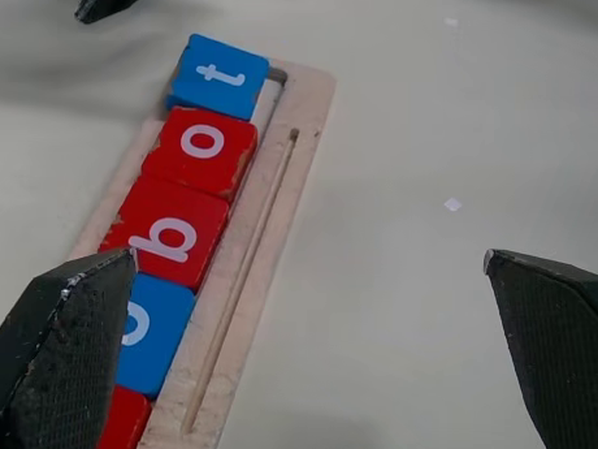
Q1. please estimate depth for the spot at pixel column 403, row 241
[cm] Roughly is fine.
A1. 17

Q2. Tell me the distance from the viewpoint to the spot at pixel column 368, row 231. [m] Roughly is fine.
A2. 0.18

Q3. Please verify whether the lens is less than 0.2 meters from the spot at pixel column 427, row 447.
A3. Yes

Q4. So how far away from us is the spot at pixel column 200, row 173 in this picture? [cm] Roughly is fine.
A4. 17

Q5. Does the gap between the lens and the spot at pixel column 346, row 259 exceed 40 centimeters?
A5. No

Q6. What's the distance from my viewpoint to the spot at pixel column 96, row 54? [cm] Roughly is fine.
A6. 20

